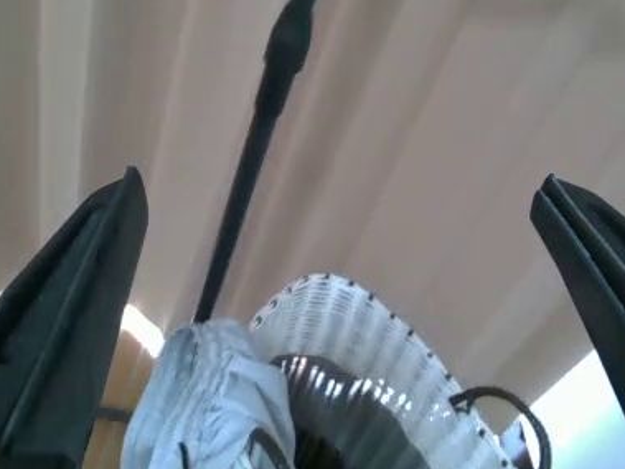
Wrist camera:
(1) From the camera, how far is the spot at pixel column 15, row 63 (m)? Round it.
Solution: 0.74 meters
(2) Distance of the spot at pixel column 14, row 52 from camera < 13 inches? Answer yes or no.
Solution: No
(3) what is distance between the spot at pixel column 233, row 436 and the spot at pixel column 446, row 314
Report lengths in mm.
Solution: 621 millimeters
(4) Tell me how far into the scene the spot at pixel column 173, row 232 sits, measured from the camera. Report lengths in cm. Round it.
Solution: 100 centimeters
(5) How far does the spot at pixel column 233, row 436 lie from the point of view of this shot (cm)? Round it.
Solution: 51 centimeters
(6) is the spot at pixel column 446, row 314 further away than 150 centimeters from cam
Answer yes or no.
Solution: No
